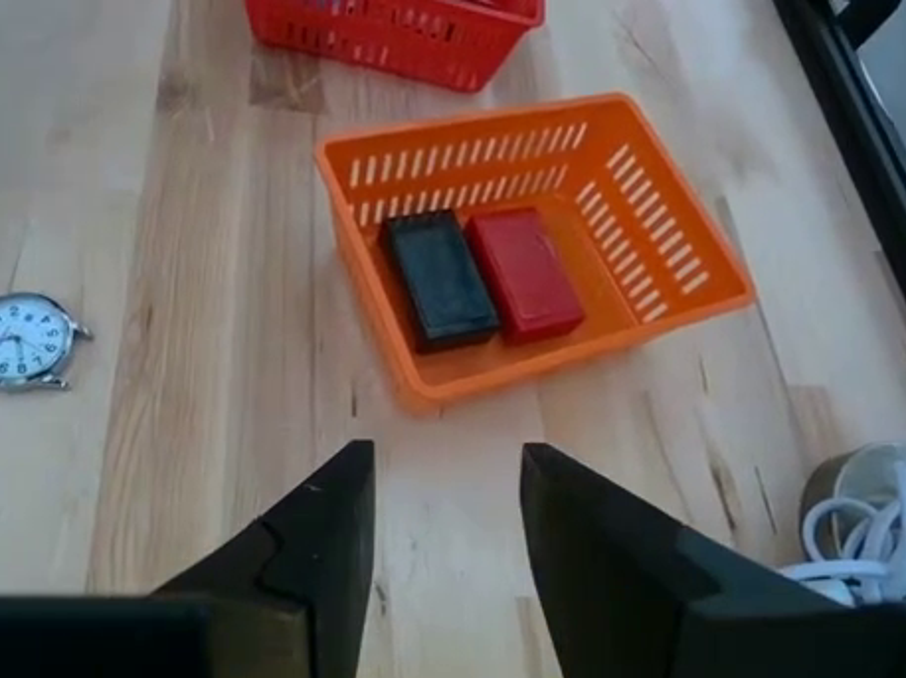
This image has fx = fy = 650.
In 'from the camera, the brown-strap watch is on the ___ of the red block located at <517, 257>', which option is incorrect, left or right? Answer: right
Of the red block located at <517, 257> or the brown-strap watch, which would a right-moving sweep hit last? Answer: the red block
